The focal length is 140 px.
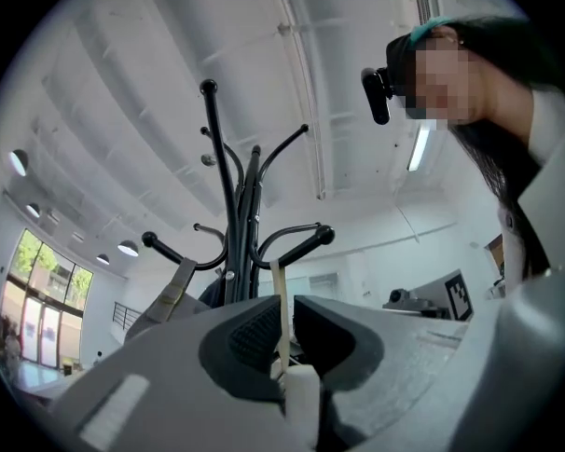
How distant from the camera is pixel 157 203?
111.24 inches

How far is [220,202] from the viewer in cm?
319.5

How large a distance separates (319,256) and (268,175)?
1781mm

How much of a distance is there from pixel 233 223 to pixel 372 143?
2806mm

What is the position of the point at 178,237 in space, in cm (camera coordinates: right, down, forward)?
(-304.7, 32.4, 361.8)

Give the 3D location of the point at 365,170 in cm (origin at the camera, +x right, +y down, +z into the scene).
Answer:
(164.8, -111.6, 244.5)

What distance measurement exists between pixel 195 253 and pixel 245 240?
365.8cm

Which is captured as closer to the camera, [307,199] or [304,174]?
[304,174]

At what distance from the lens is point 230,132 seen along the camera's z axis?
1.915 meters

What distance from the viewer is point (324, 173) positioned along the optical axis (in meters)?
2.461

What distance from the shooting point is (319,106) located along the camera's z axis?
1.508 metres

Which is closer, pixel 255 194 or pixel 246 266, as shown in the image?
pixel 246 266

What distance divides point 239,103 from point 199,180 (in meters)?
1.688

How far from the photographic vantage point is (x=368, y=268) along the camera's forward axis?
208.5 cm

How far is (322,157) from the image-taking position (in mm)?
2188

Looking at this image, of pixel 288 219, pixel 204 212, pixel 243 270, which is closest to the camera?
pixel 243 270

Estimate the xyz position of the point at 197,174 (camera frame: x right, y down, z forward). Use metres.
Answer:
(-1.705, -1.025, 2.498)

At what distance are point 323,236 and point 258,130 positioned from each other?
237.2 cm

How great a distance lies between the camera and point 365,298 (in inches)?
89.51

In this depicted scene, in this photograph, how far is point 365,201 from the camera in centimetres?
269.5

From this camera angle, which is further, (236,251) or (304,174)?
(304,174)

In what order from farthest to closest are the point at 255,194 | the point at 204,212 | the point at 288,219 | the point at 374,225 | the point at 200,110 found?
the point at 204,212 > the point at 288,219 > the point at 374,225 > the point at 200,110 > the point at 255,194

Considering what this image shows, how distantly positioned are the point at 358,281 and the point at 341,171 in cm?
220.7
